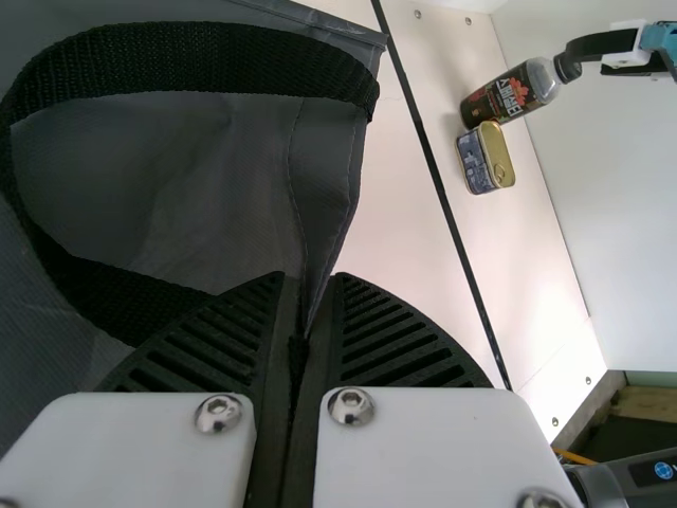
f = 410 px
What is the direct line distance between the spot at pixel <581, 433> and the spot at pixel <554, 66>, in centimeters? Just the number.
190.9
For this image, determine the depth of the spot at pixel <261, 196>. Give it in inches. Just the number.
9.2
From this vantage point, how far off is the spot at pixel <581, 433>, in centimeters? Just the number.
186.4
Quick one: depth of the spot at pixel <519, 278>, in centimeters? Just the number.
65.6
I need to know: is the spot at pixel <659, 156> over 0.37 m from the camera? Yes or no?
yes
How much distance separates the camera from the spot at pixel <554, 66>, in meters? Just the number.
0.527
